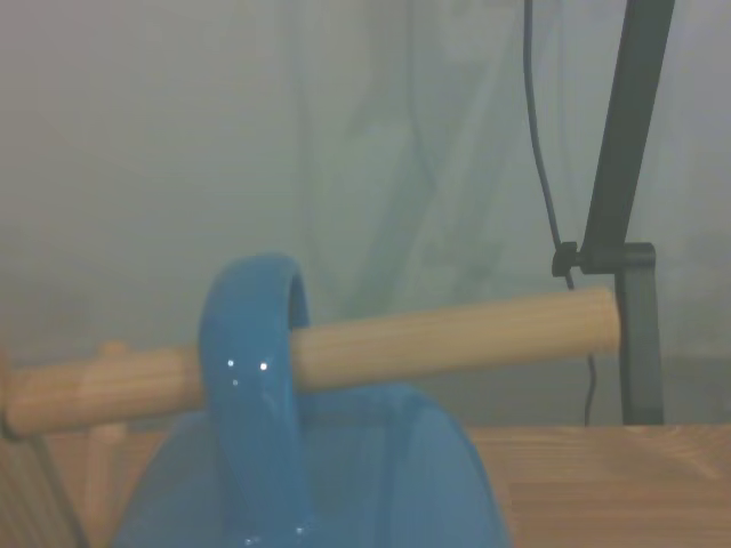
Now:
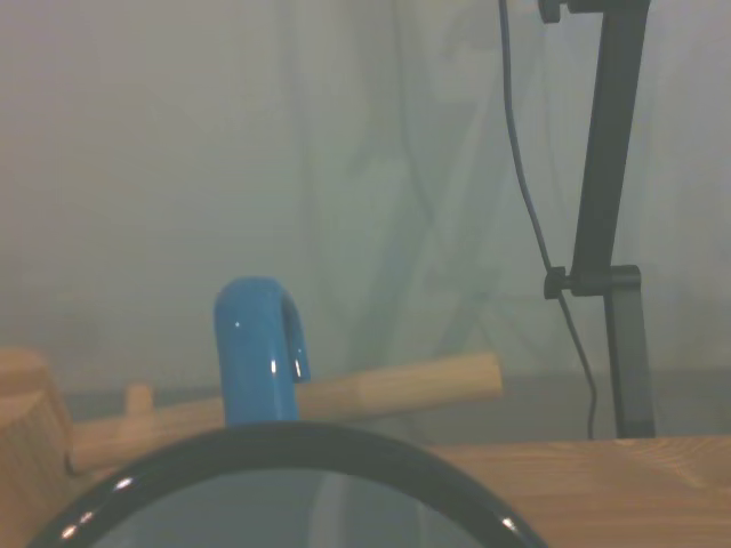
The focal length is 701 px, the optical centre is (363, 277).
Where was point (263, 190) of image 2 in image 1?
[256, 152]
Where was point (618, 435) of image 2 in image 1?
[624, 422]
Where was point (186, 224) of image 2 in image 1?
[173, 186]
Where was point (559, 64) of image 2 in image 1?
[577, 26]
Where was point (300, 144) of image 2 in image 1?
[298, 103]
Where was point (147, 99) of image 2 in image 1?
[134, 47]
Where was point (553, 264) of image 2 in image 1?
[563, 240]
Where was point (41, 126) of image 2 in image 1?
[19, 72]
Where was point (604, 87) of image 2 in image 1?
[632, 46]
